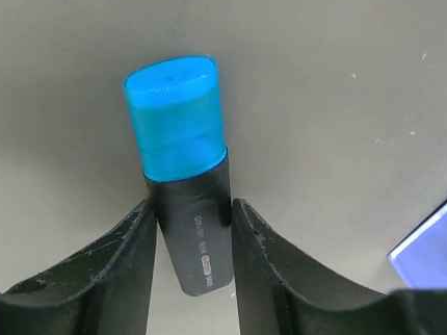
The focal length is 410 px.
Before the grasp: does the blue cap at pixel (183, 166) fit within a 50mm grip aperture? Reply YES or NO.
YES
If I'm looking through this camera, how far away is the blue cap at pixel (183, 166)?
121mm, roughly.
